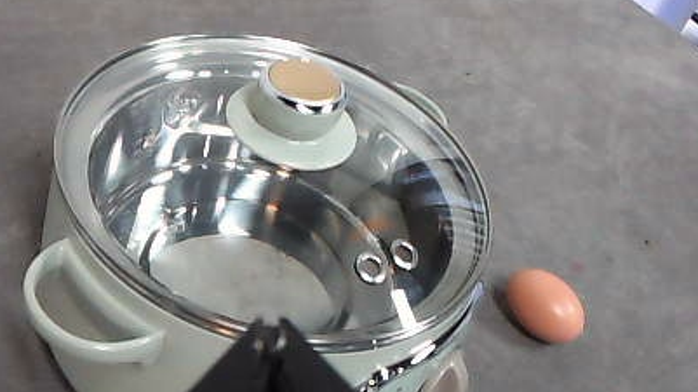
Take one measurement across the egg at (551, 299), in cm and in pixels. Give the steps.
Physical size: about 4.4 cm
Opposite edges: (524, 327), (567, 284)
Apparent size = sqrt((567 - 524)^2 + (327 - 284)^2) = 61 px
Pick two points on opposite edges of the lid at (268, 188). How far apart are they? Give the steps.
Physical size: about 23.9 cm
Opposite edges: (56, 155), (488, 223)
Apparent size = sqrt((488 - 56)^2 + (223 - 155)^2) = 437 px
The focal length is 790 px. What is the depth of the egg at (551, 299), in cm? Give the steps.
Distance = focal length * physical size / apparent size = 790 * 4.4 / 61 = 57.0 cm
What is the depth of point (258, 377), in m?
0.109
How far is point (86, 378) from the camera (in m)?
0.405
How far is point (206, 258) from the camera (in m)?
0.524
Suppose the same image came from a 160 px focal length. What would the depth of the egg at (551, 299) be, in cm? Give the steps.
Distance = focal length * physical size / apparent size = 160 * 4.4 / 61 = 11.5 cm
